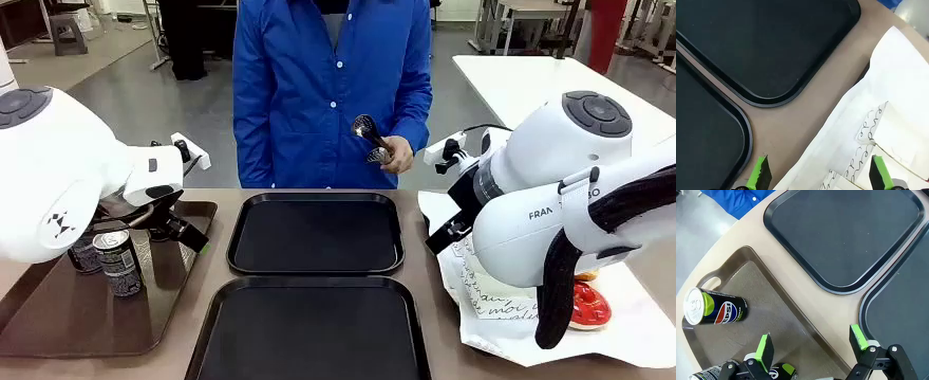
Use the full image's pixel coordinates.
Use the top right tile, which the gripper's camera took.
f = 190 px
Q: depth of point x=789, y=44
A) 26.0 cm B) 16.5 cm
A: A
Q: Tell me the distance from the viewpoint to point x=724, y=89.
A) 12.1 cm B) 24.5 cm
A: B
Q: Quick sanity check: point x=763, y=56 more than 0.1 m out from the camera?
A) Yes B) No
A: A
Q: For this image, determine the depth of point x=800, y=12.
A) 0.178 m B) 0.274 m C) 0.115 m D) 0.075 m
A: B
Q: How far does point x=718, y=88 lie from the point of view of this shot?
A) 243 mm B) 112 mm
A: A
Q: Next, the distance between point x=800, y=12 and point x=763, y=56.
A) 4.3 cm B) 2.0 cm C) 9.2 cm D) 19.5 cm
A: C
